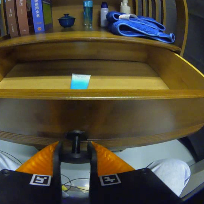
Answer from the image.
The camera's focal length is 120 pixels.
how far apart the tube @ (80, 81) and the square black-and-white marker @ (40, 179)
~9.7 inches
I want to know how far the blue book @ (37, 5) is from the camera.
~9.4 inches
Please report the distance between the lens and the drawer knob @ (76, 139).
~4.9 inches
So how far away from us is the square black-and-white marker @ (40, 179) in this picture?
~2.2 inches
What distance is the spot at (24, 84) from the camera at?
~10.4 inches
